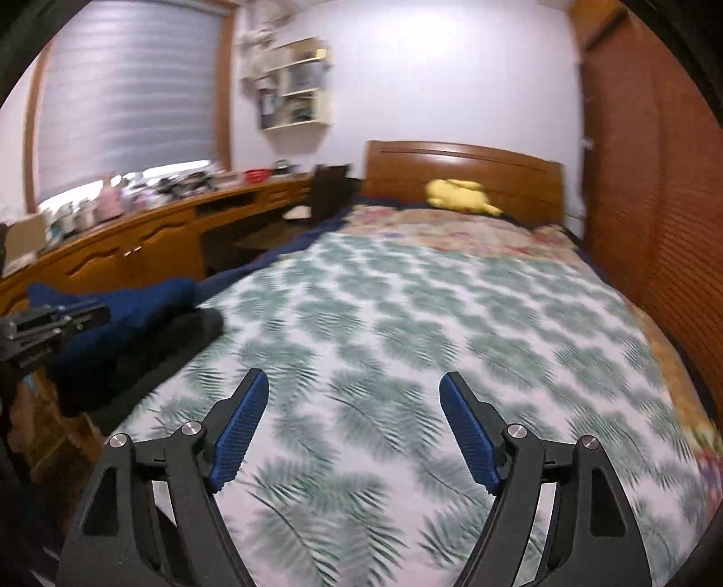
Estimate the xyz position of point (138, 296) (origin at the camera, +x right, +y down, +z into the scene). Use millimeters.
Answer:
(-409, -7, 416)

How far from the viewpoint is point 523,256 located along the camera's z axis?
1038mm

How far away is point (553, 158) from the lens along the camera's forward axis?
4.646 feet

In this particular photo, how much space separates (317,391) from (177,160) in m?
1.80

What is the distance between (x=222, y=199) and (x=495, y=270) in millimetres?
1414

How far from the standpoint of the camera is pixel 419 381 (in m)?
0.46

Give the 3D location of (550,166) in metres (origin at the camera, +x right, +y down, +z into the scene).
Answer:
(1.385, -0.936, 1.422)

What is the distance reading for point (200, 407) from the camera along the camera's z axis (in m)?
0.37

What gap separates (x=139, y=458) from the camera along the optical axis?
0.06m

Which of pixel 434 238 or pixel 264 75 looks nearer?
pixel 434 238

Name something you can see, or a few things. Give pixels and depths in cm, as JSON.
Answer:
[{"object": "black garment", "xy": [149, 361], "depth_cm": 37.7}]

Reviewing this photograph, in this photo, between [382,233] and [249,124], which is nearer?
[382,233]

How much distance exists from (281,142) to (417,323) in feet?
7.37

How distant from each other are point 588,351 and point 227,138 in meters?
2.29

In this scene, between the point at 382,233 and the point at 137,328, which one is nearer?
the point at 137,328

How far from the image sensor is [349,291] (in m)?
0.77

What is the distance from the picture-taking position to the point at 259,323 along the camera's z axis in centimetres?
61.7

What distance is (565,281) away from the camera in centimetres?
74.8
